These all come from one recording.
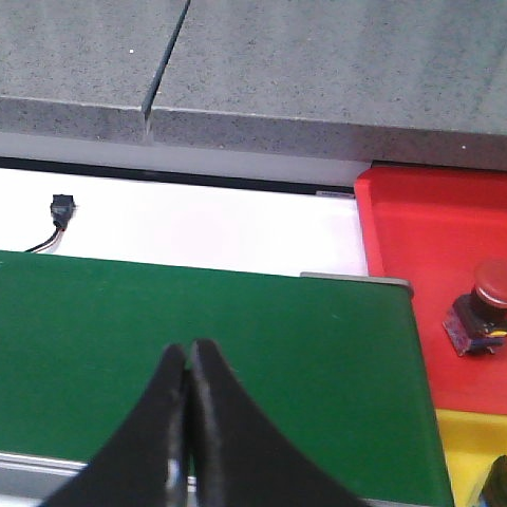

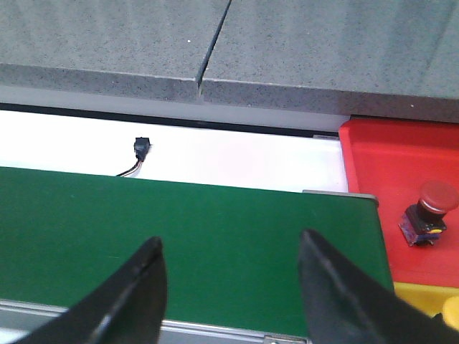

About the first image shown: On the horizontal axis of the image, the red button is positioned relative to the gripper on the right.
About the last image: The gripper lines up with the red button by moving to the right.
